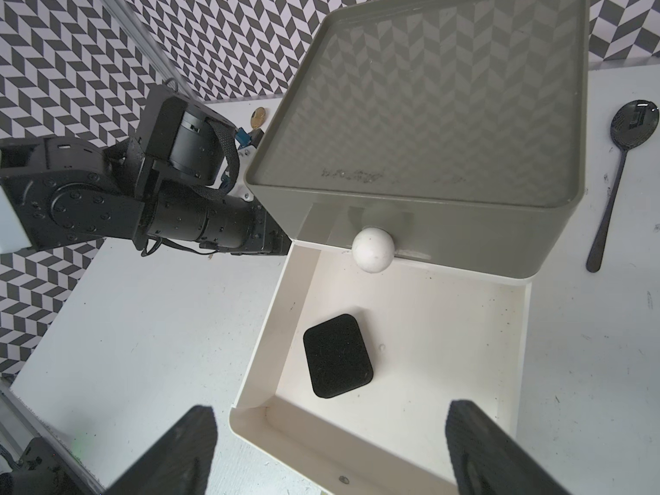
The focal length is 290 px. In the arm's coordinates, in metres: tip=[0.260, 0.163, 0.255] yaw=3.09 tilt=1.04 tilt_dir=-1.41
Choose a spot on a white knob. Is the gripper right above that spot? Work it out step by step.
White knob: pixel (372, 249)
Going straight down, the gripper lands at: (393, 429)
Gap right in the picture ≈ 0.013 m (measured parallel to the ground, though from here the point appears left of the landing spot)
Gap up in the picture ≈ 0.089 m
Picture right, in the arm's axes = (cos(yaw), sin(yaw)) = (cos(3.09), sin(3.09)) = (-0.999, 0.052)
Picture up, in the arm's axes = (-sin(yaw), cos(yaw)) = (-0.052, -0.999)
Move = gap right × picture right + gap up × picture up = 0.013 × (-0.999, 0.052) + 0.089 × (-0.052, -0.999) = (-0.018, -0.088) m
Target = tip + move = (0.260, 0.163) + (-0.018, -0.088) = (0.242, 0.075) m
Distance to move = √((-0.018)² + (-0.088)²) = 0.090 m
Lined up (within 0.02 m)? 0.090 ≥ 0.02, so no
